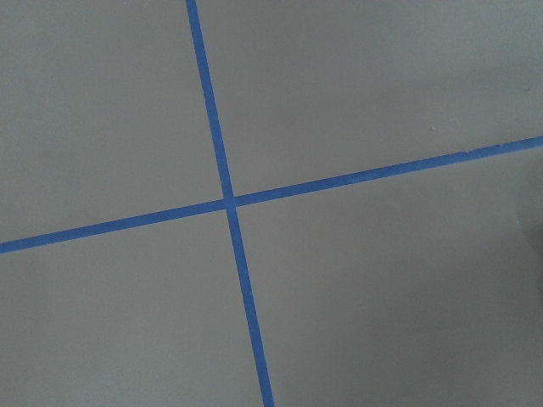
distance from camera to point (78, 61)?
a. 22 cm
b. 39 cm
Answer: b. 39 cm
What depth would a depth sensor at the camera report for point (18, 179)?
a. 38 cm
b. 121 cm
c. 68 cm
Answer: a. 38 cm
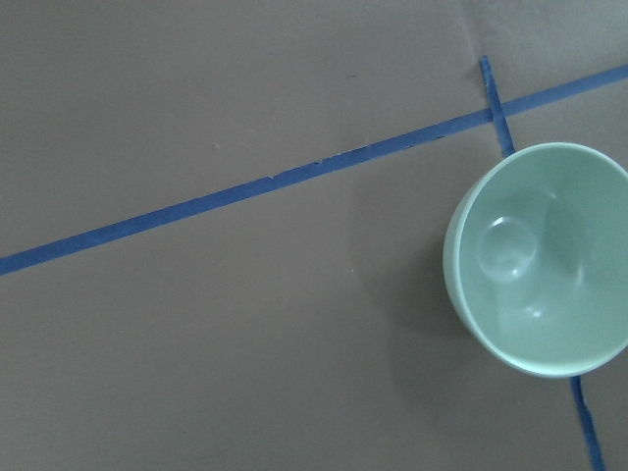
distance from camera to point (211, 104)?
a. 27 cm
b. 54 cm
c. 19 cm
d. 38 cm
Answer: a. 27 cm
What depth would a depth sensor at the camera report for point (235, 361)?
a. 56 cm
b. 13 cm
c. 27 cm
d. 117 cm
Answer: c. 27 cm
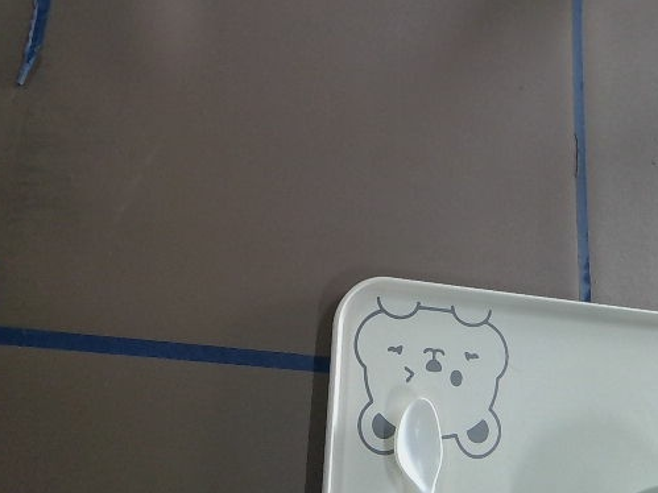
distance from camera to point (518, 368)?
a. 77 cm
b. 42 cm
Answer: b. 42 cm
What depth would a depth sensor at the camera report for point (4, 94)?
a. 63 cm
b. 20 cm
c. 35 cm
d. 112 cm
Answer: c. 35 cm
